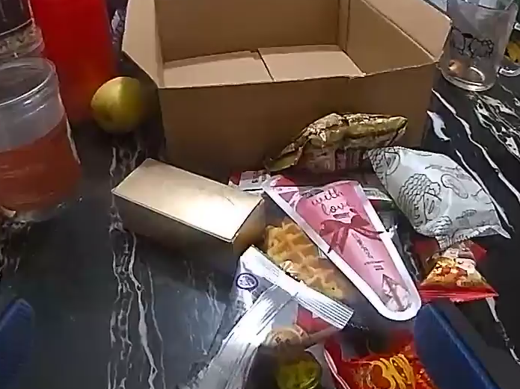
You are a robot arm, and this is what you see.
[request] Turn the picture upside down. Is the yellow fruit at (x=120, y=101) now to the left or right of the pink waffle packet at (x=336, y=216)?
1. left
2. right
[reply] 2.
[request] Suppose the red canister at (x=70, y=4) stays put and the pink waffle packet at (x=336, y=216) gets nudged away from it. Seen from the camera, does the pink waffle packet at (x=336, y=216) slide right or left?
1. right
2. left
[reply] 1.
[request] Which half of the picture would contain the red canister, left or right, after a flip that keeps the left and right edges where they are?
1. left
2. right
[reply] 1.
[request] To set a sponge in the opposite half of the image from the yellow fruit at (x=120, y=101), should the robot put it in the left or right half?
1. left
2. right
[reply] 2.
[request] Scanning this photo from top to bottom, which do you reach first, the red canister or the pink waffle packet at (x=336, y=216)?
1. the pink waffle packet
2. the red canister
[reply] 2.
